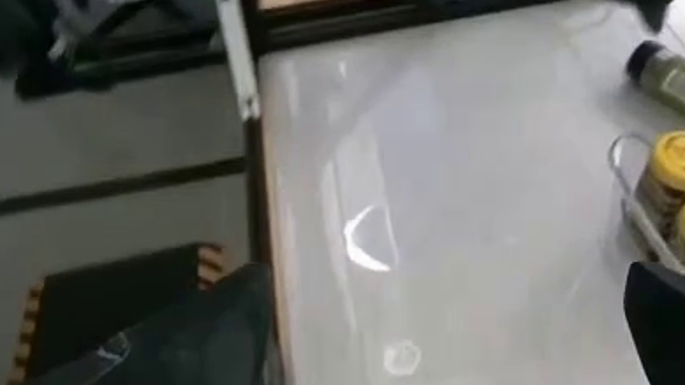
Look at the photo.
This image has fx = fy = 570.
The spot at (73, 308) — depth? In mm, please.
~1550 mm.
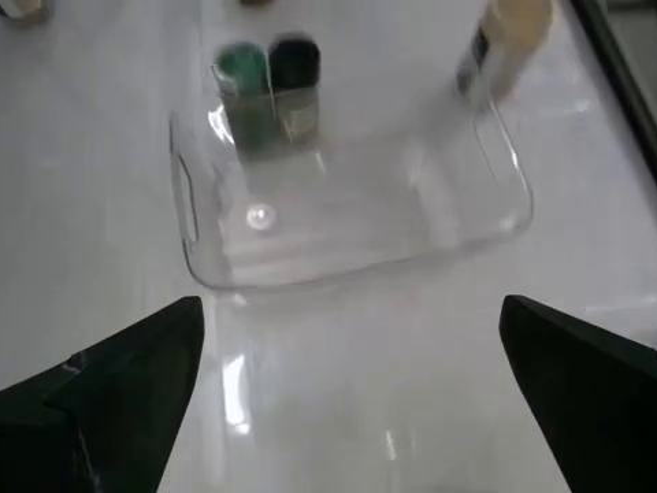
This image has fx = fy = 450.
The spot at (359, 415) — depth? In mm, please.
~372 mm.
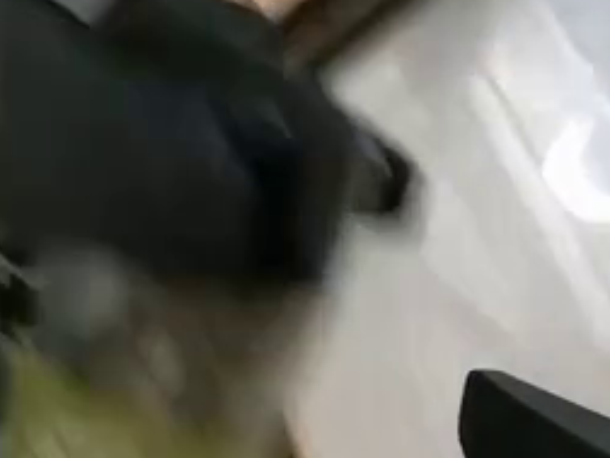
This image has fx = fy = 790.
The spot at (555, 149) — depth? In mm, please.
~425 mm.
